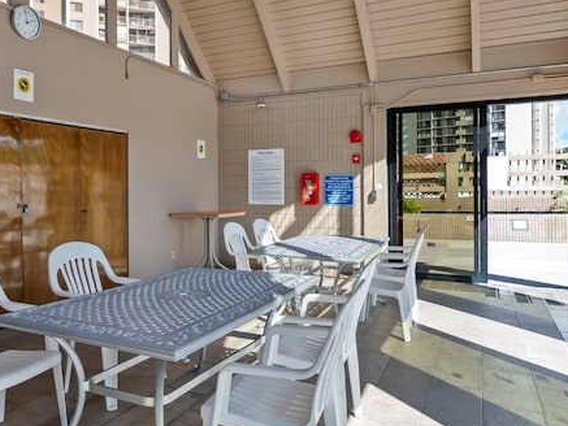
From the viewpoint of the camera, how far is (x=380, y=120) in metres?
6.75

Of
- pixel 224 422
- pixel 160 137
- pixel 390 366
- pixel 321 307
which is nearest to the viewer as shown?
pixel 224 422

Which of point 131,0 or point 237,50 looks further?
point 237,50

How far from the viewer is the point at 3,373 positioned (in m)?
1.94

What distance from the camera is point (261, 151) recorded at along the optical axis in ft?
24.2

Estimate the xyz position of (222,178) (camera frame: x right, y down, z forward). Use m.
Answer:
(-1.04, -0.58, 7.63)

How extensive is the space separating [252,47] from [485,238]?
425 centimetres

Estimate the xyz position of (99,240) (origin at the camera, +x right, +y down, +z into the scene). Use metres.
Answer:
(-2.14, 0.32, 5.12)

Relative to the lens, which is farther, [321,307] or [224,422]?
[321,307]

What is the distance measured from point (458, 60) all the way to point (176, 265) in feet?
15.6

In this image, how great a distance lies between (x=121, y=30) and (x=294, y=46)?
2.46 m

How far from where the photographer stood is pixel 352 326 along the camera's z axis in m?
2.08

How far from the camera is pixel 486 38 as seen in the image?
239 inches

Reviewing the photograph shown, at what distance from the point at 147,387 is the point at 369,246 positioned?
102 inches

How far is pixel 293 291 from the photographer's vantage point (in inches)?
94.2

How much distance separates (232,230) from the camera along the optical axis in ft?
15.4

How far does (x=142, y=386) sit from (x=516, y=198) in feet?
30.3

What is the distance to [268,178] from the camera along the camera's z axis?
736 cm

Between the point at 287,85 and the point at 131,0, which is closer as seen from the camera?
the point at 131,0

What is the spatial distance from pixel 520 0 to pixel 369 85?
1994 millimetres

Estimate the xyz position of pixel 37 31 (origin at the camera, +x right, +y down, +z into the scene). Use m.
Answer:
(-2.40, -1.76, 4.28)

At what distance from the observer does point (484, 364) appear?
11.3ft

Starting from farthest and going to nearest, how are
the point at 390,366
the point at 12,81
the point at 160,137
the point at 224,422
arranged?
the point at 160,137 > the point at 12,81 > the point at 390,366 > the point at 224,422
